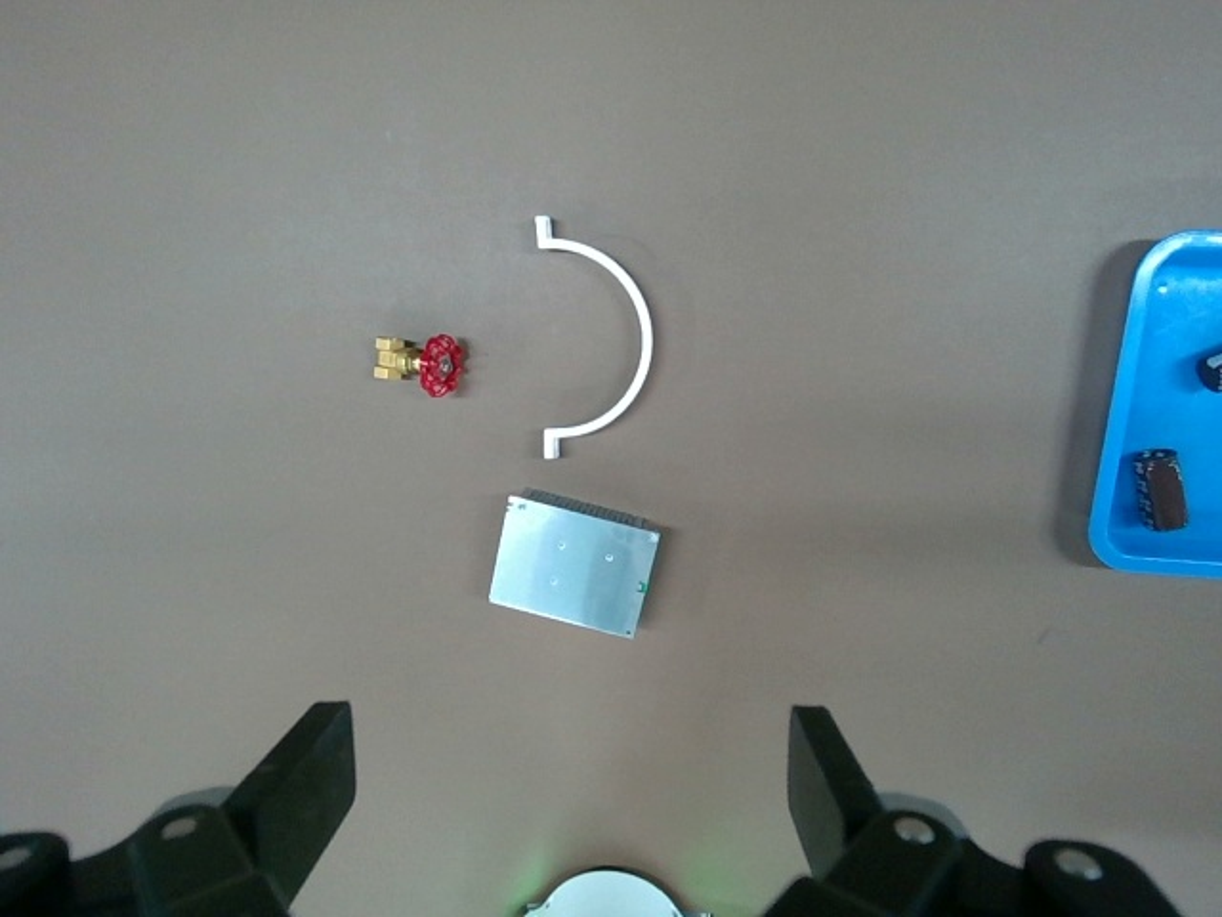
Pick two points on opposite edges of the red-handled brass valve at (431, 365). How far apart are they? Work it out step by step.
Real size ≈ 7.3 cm
Endpoints: (377, 365), (463, 365)
Size in the image = 463 − 377 = 86 px
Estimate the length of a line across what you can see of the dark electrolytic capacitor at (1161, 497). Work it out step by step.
Real size ≈ 6.6 cm
Endpoints: (1156, 449), (1165, 530)
Size in the image = √((1165 − 1156)² + (530 − 449)²) = 81 px
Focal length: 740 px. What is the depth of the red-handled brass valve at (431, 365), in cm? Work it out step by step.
Depth = focal length × real size / size in the image = 740 × 7.3 / 86 = 62.8 cm
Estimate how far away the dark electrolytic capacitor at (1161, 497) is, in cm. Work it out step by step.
Depth = focal length × real size / size in the image = 740 × 6.6 / 81 = 60.3 cm
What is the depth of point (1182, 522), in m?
0.576
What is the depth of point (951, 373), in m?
0.602
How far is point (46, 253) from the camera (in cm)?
65.6
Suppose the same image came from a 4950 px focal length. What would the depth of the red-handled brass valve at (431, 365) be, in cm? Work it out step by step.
Depth = focal length × real size / size in the image = 4950 × 7.3 / 86 = 420.2 cm
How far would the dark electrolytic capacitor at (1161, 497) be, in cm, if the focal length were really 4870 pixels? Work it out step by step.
Depth = focal length × real size / size in the image = 4870 × 6.6 / 81 = 396.8 cm
